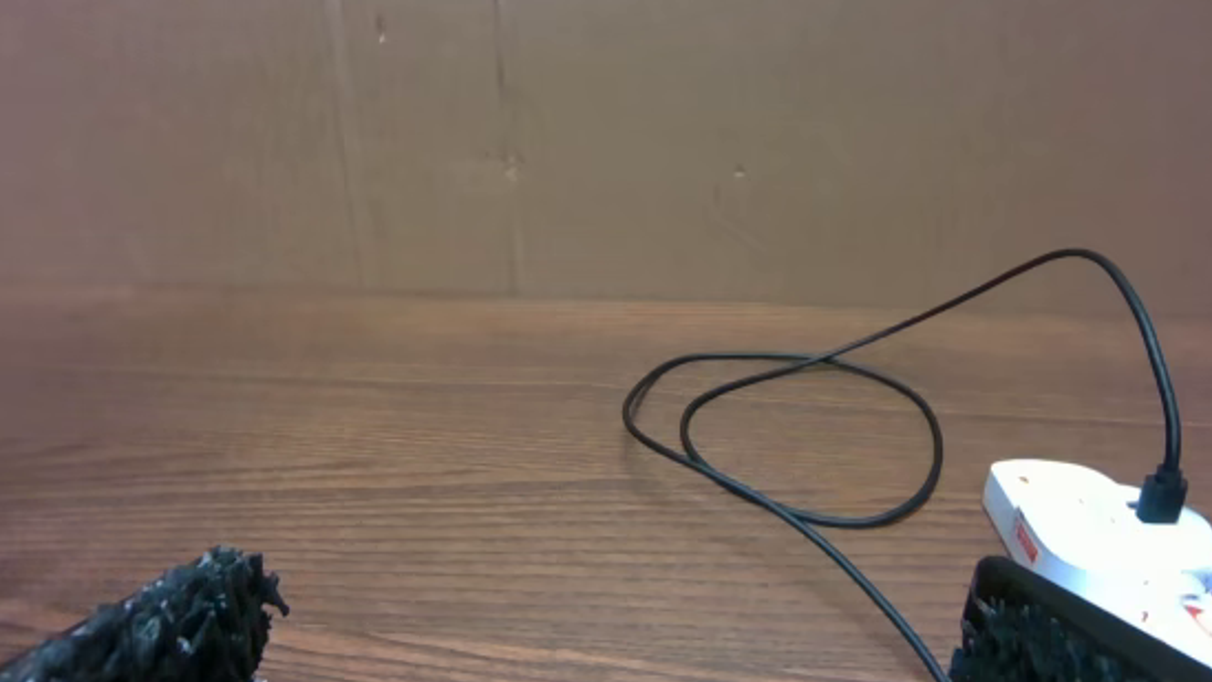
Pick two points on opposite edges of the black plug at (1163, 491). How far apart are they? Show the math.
Physical span ≈ 2.4 cm
Edges: (1153, 522), (1172, 468)
Span in the image = √((1172 - 1153)² + (522 - 468)²) = 57 px
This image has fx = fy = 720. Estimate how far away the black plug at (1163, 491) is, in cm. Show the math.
Distance = focal length × physical span / span in the image = 720 × 2.4 / 57 = 30.3 cm
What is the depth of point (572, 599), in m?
0.33
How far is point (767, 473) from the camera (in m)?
0.41
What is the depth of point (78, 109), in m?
0.63
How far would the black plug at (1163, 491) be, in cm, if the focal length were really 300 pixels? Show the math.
Distance = focal length × physical span / span in the image = 300 × 2.4 / 57 = 12.6 cm
